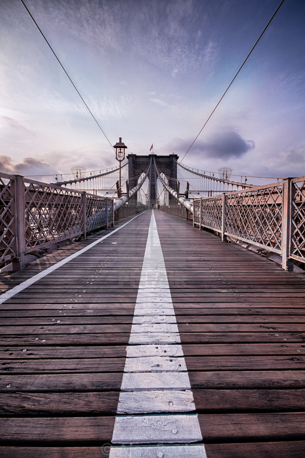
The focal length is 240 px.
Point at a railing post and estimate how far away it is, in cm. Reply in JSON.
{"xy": [286, 226], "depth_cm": 300.2}
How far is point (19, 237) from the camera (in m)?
3.030
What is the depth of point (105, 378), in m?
1.482
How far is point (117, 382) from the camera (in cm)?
146.1
